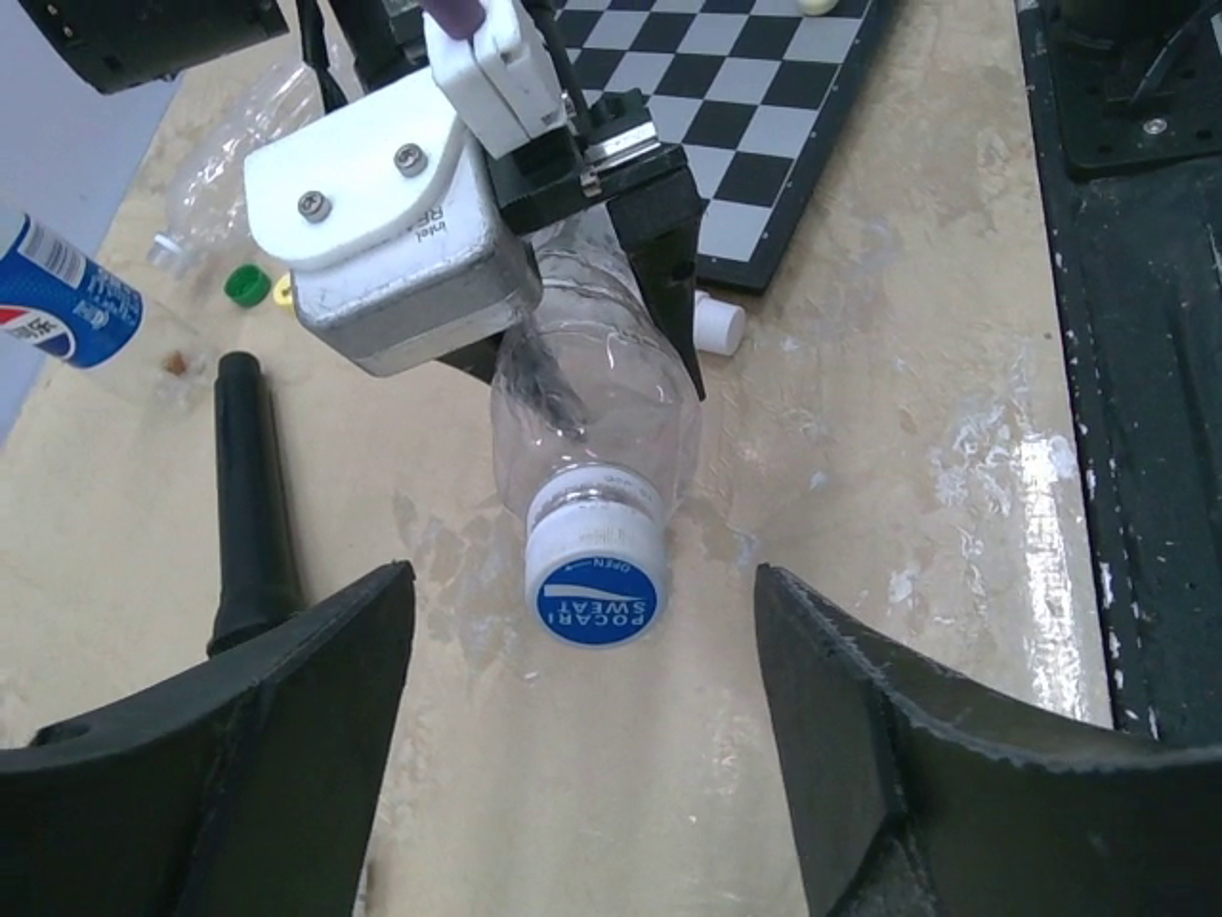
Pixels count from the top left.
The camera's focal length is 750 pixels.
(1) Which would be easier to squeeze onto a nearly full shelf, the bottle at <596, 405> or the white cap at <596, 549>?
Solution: the white cap
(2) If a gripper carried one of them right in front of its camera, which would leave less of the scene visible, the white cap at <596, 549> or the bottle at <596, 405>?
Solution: the bottle
